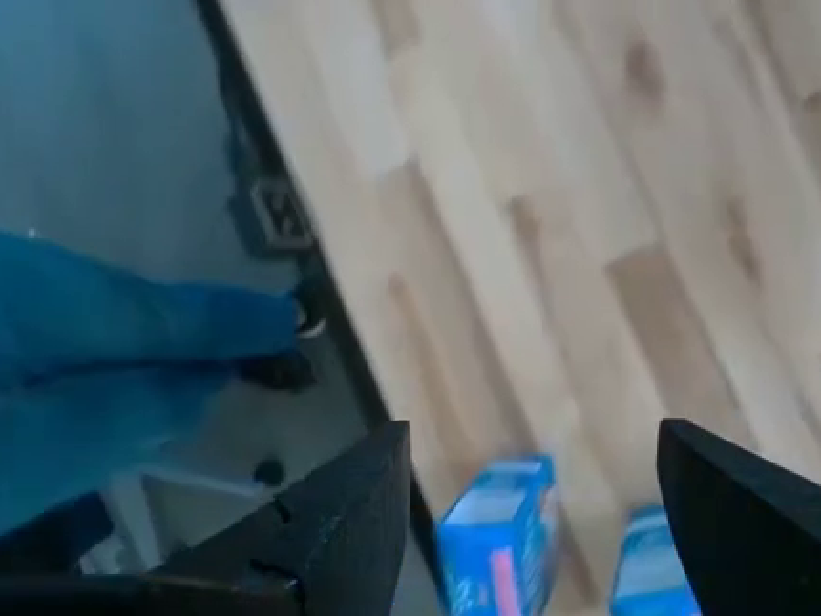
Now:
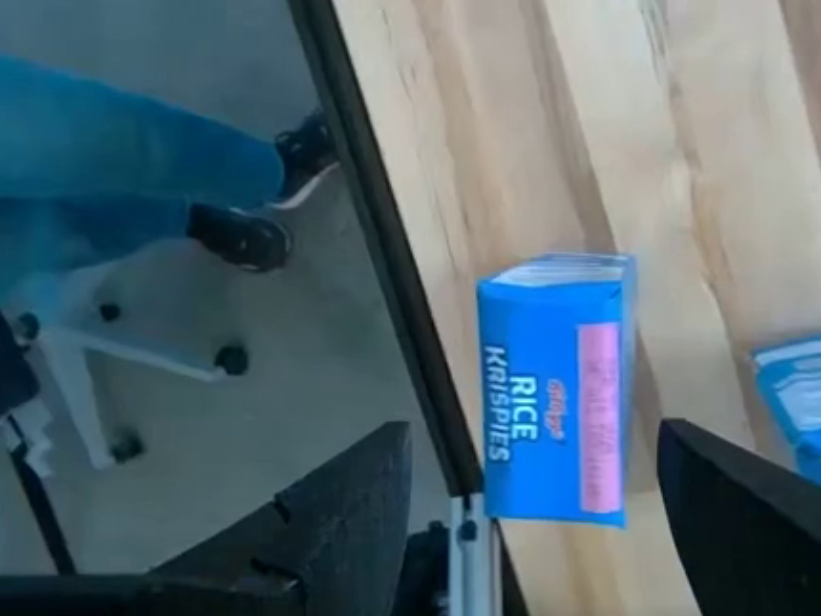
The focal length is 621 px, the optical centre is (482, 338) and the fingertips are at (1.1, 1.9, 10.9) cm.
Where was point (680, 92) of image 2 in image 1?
[565, 353]
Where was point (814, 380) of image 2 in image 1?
[641, 555]
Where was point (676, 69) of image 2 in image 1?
[561, 340]
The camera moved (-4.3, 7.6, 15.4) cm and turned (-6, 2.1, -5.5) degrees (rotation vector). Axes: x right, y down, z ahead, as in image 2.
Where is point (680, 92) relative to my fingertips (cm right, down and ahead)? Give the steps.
Match in image 1: (565, 353)
Lens distortion: small
Corrected for the turn = (565, 353) rotated by (6, -2.1, 5.5) degrees = (543, 295)
Parallax in y = 295 - 92 = 203 px
Pixels from centre = 295 - 338 = -43 px
Depth = (focal length * move down - pixels from centre * move ahead) / parallax = (621 * 7.6 - (-43) * 15.4) / 203 = (4719.6 - (-662.2)) / 203 = 5381.8 / 203 = 26.5 cm
Right of the camera = (x - centre x) * depth / focal length = (680 - 482) * 26.5 / 621 = 8.4 cm
Down from the camera = (y - centre y) * depth / focal length = (92 - 338) * 26.5 / 621 = -10.5 cm
From the fingertips = (right, down, depth) - fingertips = (8.4, -10.5, 26.5) - (1.1, 1.9, 10.9) = (7.3, -12.4, 15.6) cm
Would closing now pinch that exact spot? no
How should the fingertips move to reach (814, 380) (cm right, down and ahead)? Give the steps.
Match in image 1: (641, 555)
Lens distortion: small
Corrected for the turn = (641, 555) rotated by (6, -2.1, 5.5) degrees = (595, 495)
Parallax in x = 595 - 814 = -219 px
Pixels from centre = 595 - 482 = 113 px
Depth = (focal length * move right - pixels from centre * move ahead) / parallax = (621 * (-4.3) - 113 * 15.4) / (-219) = (-2670.3 - 1740.2) / (-219) = -4410.5 / (-219) = 20.1 cm
Right of the camera = (x - centre x) * depth / focal length = (814 - 482) * 20.1 / 621 = 10.7 cm
Down from the camera = (y - centre y) * depth / focal length = (380 - 338) * 20.1 / 621 = 1.4 cm
From the fingertips = (right, down, depth) - fingertips = (10.7, 1.4, 20.1) - (1.1, 1.9, 10.9) = (9.6, -0.5, 9.2) cm
Would closing now pinch that exact spot? no
